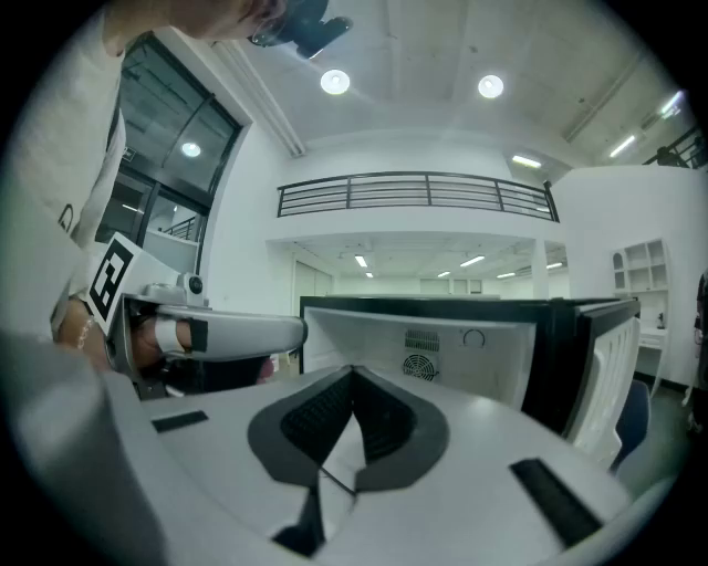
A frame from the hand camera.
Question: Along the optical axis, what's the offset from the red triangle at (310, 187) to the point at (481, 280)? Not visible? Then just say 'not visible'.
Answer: not visible

